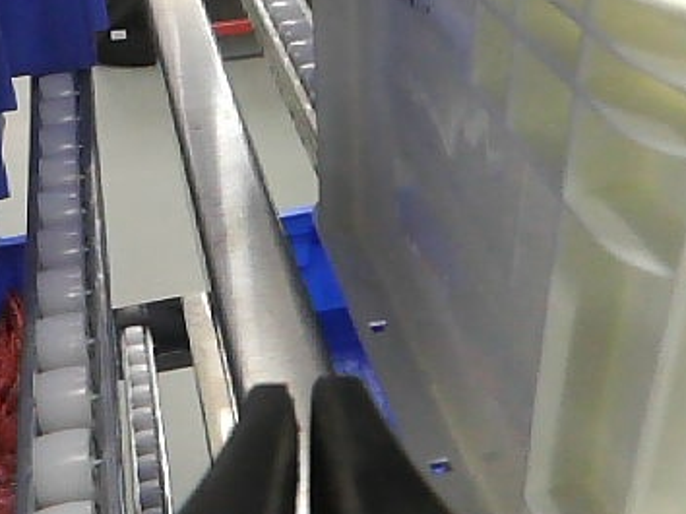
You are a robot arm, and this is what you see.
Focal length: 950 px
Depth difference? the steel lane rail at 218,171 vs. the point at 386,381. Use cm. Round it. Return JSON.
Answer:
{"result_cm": 8}
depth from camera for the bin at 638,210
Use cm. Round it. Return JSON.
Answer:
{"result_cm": 19}
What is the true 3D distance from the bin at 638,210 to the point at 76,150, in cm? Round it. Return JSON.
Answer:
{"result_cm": 42}
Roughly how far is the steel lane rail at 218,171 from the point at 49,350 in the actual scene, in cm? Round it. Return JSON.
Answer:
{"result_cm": 11}
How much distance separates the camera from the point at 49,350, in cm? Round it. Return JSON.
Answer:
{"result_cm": 42}
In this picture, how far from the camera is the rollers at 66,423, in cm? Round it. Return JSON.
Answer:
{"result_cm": 39}
